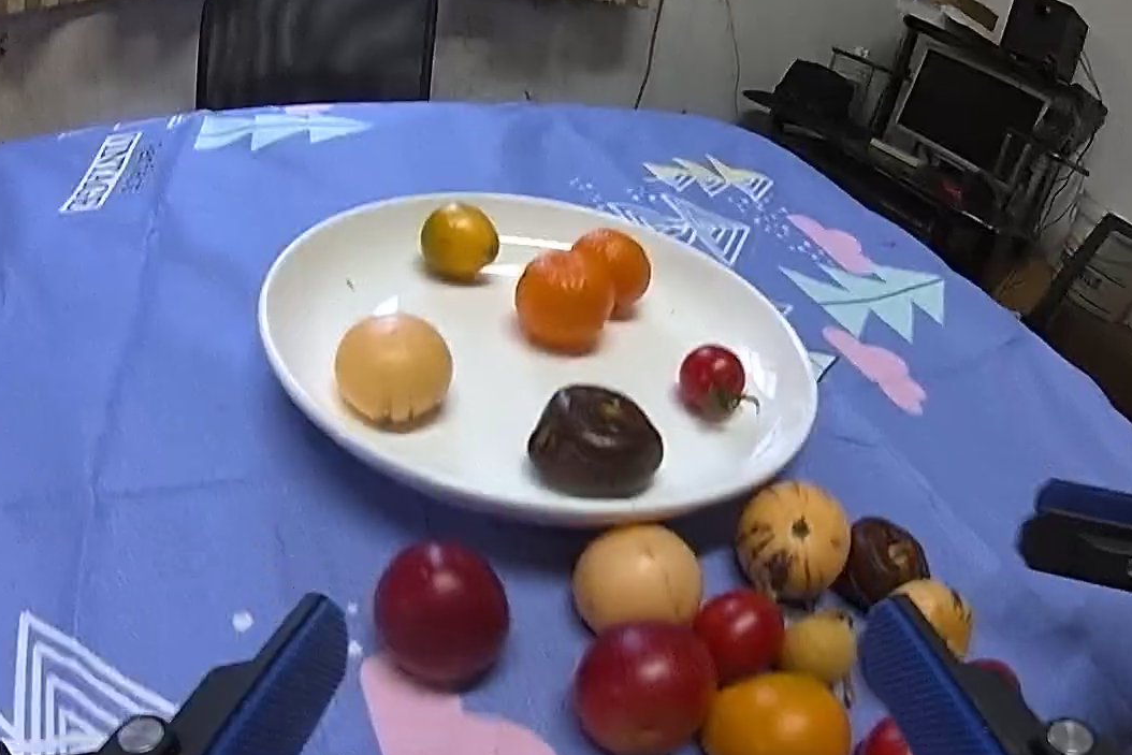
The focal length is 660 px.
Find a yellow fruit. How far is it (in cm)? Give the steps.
Location: (456, 241)
Edge pixels: (429, 267), (486, 215)
Span in the image = sqrt((486 - 429)**2 + (267 - 215)**2) = 77 px
True span ~ 4.0 cm
Distance from the camera = focal length * true span / span in the image = 660 * 4.0 / 77 = 34.3 cm
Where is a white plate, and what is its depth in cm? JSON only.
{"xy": [356, 264], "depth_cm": 32.0}
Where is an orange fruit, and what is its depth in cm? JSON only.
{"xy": [773, 735], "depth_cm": 15.7}
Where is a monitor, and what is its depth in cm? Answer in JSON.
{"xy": [958, 110], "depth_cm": 148.9}
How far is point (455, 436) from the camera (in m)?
0.251
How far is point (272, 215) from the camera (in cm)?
37.4
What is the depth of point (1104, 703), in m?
0.206
